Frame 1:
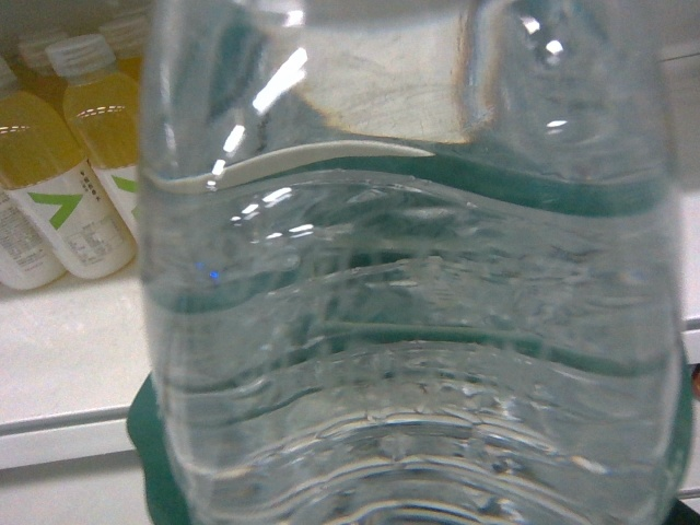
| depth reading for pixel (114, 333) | 34.6 cm |
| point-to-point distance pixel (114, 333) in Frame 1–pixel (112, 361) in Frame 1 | 3.2 cm |
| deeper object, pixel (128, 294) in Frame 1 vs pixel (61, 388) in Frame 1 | Pixel (128, 294) in Frame 1 |
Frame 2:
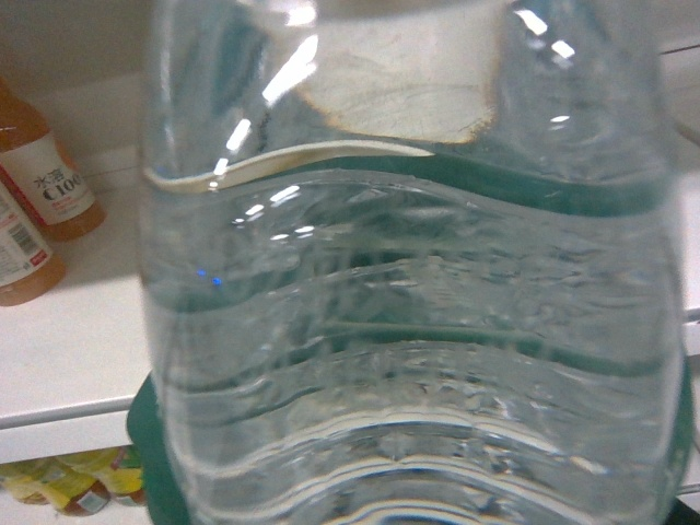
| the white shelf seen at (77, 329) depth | 35.0 cm |
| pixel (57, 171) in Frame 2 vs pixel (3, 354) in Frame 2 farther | Pixel (57, 171) in Frame 2 |
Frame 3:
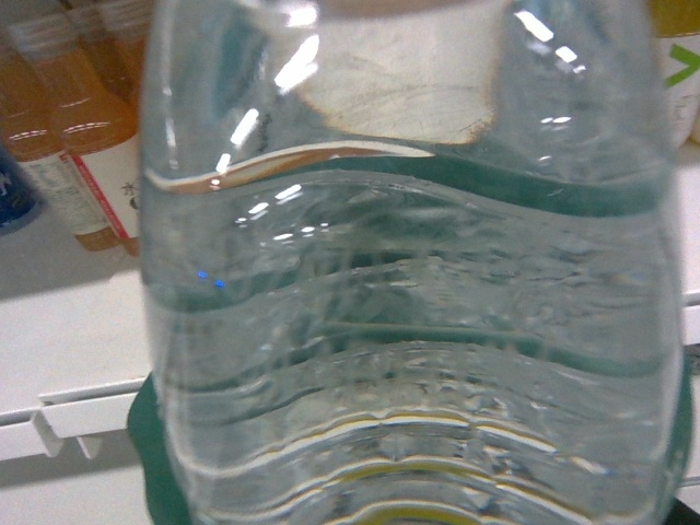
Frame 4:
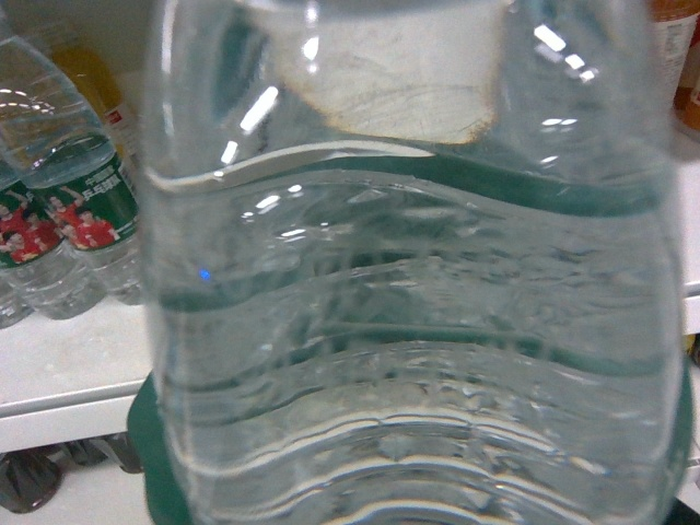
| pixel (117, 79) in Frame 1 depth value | 31.4 cm |
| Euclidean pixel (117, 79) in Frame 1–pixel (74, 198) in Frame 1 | 10.5 cm |
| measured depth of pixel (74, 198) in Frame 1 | 35.3 cm |
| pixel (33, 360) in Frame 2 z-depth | 33.0 cm |
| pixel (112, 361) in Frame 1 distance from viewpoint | 32.2 cm |
